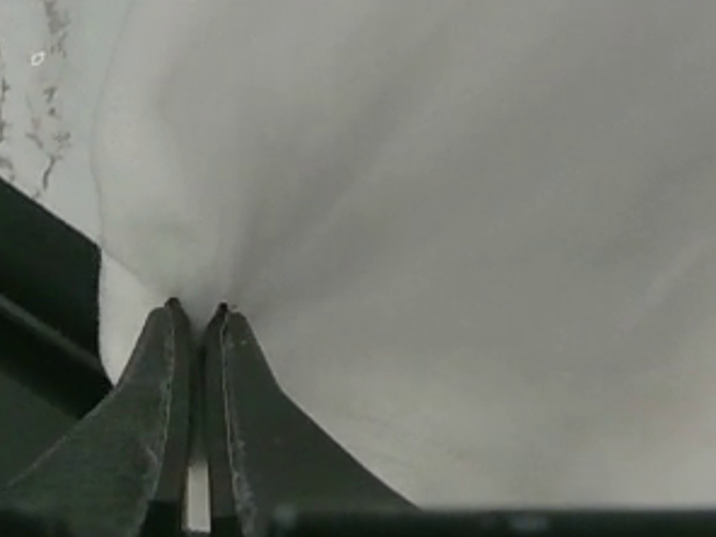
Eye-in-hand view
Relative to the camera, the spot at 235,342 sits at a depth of 12.8 cm.
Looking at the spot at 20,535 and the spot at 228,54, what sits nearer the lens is the spot at 20,535.
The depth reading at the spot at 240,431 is 9.6 cm.
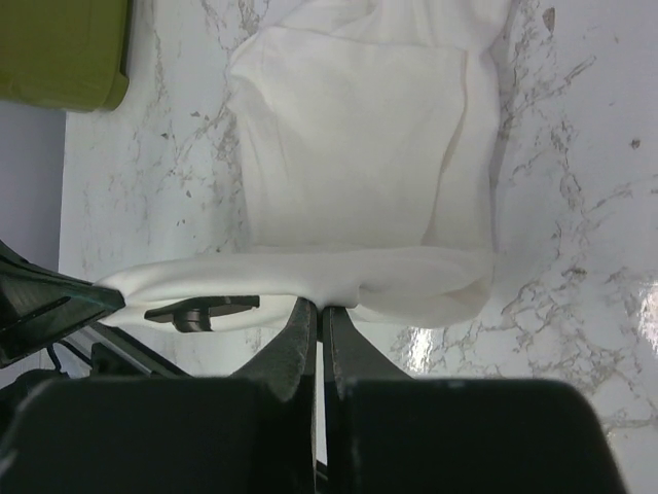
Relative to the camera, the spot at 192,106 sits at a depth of 46.4 cm.
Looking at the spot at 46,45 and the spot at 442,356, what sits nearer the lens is the spot at 442,356.
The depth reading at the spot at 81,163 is 63.0 cm.
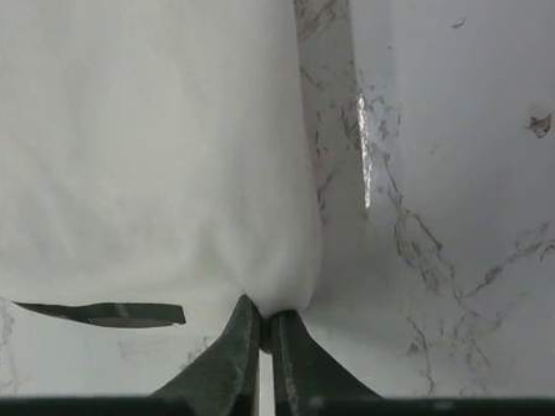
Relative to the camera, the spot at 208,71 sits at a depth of 13.2 cm.
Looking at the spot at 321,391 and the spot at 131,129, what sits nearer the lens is the spot at 321,391.
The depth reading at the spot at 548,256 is 11.2 cm.
